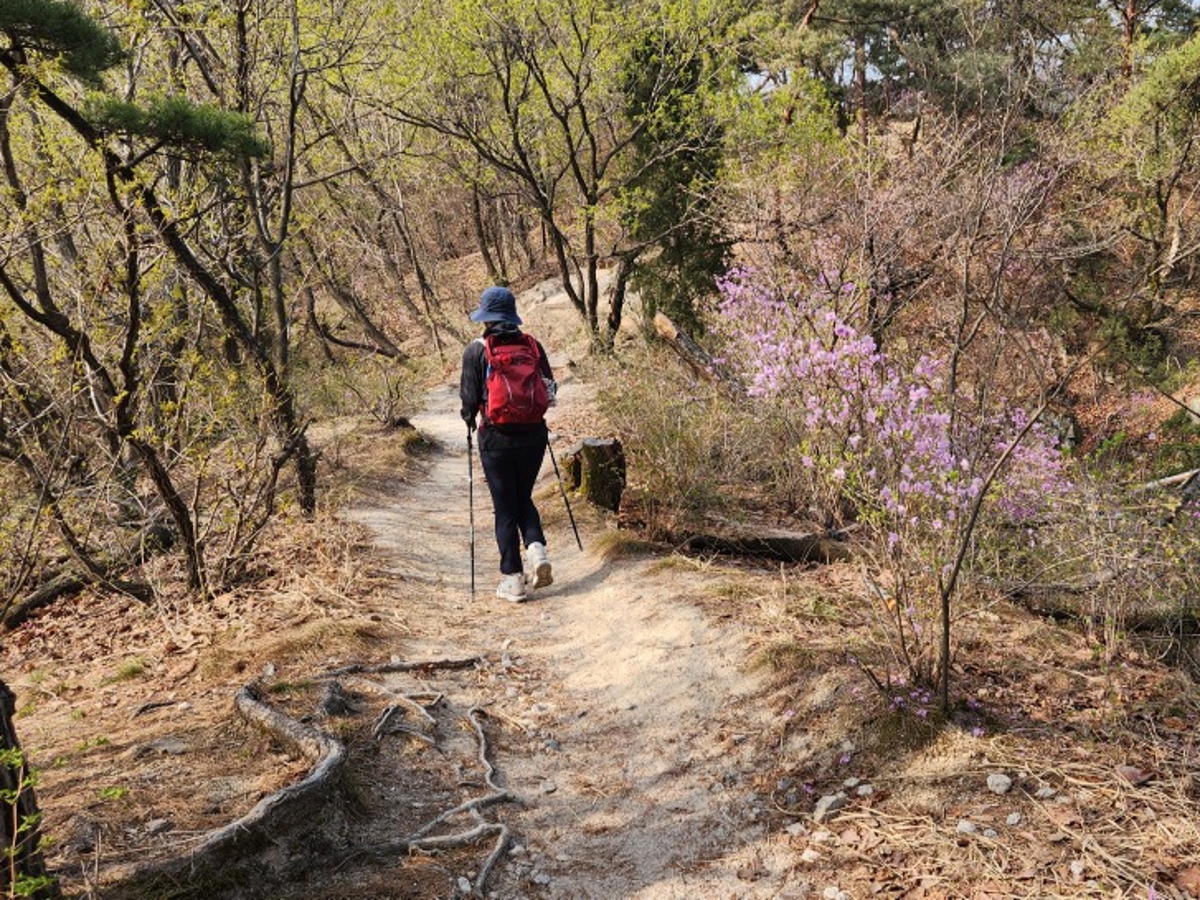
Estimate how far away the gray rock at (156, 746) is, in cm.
345.1
